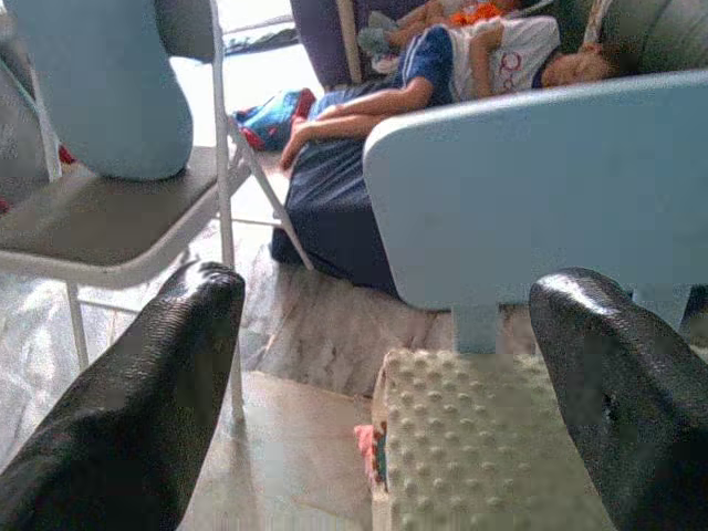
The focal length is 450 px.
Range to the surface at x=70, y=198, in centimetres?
78.9 cm
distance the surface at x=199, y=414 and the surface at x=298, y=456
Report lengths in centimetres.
81.4 cm
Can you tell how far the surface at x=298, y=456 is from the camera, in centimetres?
81.8 cm
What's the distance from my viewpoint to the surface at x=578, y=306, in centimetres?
8.4 cm
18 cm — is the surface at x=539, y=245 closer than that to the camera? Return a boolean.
false
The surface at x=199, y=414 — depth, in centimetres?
7.5 cm
